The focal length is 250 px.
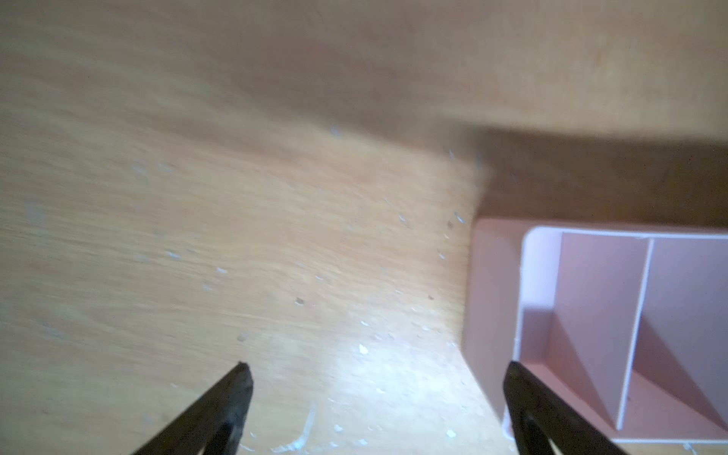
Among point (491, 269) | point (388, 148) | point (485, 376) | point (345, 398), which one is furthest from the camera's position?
point (345, 398)

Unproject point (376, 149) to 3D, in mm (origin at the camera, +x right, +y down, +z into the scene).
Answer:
(7, -55, 195)

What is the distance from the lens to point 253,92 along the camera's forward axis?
0.19 m

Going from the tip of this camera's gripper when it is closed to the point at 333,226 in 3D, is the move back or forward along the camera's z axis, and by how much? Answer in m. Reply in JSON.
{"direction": "forward", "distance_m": 0.105}

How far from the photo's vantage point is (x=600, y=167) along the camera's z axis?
0.669ft

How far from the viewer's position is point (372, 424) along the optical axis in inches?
8.79

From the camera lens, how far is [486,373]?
0.284 ft

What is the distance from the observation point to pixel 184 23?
0.18m

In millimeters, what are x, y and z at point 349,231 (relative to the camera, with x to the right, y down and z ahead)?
(-14, 3, 201)

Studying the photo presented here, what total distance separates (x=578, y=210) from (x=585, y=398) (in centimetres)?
13.1

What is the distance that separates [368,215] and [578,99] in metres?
0.18

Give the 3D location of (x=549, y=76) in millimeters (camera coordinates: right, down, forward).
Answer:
(139, -107, 193)

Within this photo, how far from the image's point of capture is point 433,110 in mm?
193

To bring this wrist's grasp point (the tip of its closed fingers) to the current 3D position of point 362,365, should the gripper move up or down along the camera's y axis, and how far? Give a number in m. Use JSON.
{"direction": "down", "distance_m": 0.059}

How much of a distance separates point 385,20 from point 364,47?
0.077ft

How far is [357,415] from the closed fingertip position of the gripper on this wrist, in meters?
0.16

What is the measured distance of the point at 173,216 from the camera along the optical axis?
0.19m

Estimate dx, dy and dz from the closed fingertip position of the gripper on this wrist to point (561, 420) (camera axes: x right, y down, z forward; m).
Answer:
(0.045, -0.009, -0.037)

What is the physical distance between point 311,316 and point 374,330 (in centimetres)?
5.3

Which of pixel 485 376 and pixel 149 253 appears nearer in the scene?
pixel 485 376

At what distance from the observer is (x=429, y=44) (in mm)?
188

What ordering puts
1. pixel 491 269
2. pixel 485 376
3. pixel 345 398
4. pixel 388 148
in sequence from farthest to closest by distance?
pixel 345 398 → pixel 388 148 → pixel 491 269 → pixel 485 376

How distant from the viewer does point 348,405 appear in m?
0.22

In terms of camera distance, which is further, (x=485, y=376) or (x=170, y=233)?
(x=170, y=233)

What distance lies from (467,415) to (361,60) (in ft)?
0.95

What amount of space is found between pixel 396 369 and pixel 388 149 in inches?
6.72
